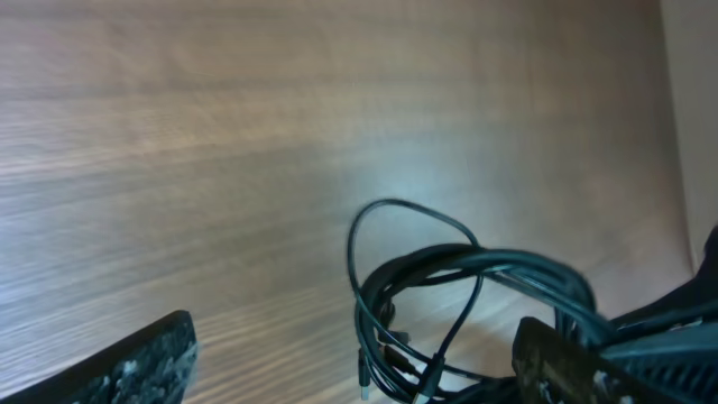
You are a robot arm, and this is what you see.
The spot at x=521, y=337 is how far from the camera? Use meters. 0.093 m.
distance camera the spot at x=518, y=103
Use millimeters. Estimated at 480 mm.
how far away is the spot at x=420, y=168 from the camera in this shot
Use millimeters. Maybe 390 mm.
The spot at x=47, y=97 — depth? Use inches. Depth: 9.2 in.
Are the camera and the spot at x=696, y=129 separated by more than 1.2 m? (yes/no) no
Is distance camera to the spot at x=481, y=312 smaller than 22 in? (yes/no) yes
